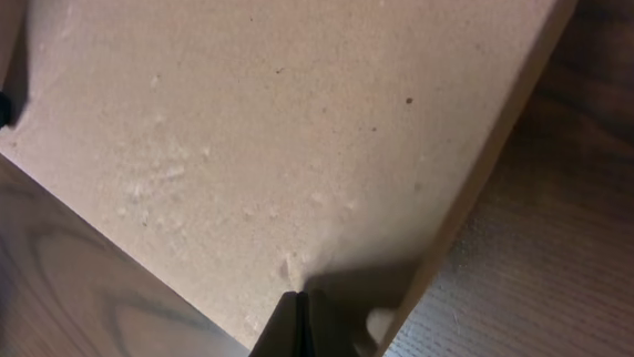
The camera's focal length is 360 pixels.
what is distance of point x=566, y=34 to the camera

16.5 cm

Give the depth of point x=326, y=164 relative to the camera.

9.9 cm

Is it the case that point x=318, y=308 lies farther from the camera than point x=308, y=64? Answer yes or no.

No

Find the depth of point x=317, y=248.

9.8 cm

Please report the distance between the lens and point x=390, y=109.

9.3 cm

